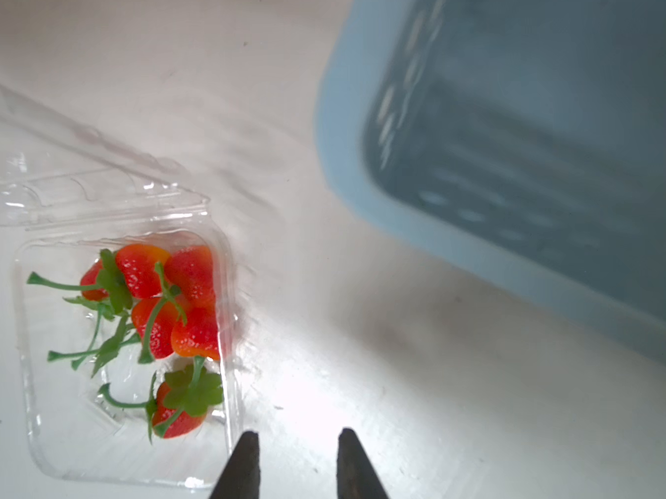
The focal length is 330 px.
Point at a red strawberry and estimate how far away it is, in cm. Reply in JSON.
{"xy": [189, 268], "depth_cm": 15.3}
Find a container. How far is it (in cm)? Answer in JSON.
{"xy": [539, 109], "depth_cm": 12.7}
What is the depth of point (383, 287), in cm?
14.2
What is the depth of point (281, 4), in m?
0.14
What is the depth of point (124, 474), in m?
0.17
